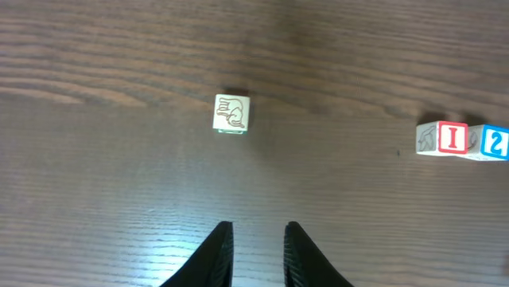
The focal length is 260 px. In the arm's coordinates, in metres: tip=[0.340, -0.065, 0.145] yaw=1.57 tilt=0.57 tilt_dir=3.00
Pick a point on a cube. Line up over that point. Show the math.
Cube: at (488, 136)
Going straight down, the gripper lands at: (240, 196)
Gap right in the picture ≈ 0.230 m
Gap up in the picture ≈ 0.057 m
Picture right, in the arm's axes = (cos(yaw), sin(yaw)) = (cos(1.57), sin(1.57)) = (0.001, 1.000)
Picture up, in the arm's axes = (-sin(yaw), cos(yaw)) = (-1.000, 0.001)
Move = gap right × picture right + gap up × picture up = 0.230 × (0.001, 1.000) + 0.057 × (-1.000, 0.001) = (-0.057, 0.230) m
New position = tip + move = (0.340, -0.065) + (-0.057, 0.230) = (0.283, 0.165) m
Distance to move = √((-0.057)² + 0.230²) = 0.237 m
Lined up already (within 0.02 m)? 0.237 ≥ 0.02, so no
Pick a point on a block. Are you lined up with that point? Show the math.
Block: at (441, 140)
Going straight down, the gripper lands at: (240, 196)
Gap right in the picture ≈ 0.184 m
Gap up in the picture ≈ 0.053 m
Picture right, in the arm's axes = (cos(yaw), sin(yaw)) = (cos(1.57), sin(1.57)) = (0.001, 1.000)
Picture up, in the arm's axes = (-sin(yaw), cos(yaw)) = (-1.000, 0.001)
Move = gap right × picture right + gap up × picture up = 0.184 × (0.001, 1.000) + 0.053 × (-1.000, 0.001) = (-0.053, 0.184) m
New position = tip + move = (0.340, -0.065) + (-0.053, 0.184) = (0.287, 0.119) m
Distance to move = √((-0.053)² + 0.184²) = 0.191 m
Lined up (within 0.02 m)? 0.191 ≥ 0.02, so no
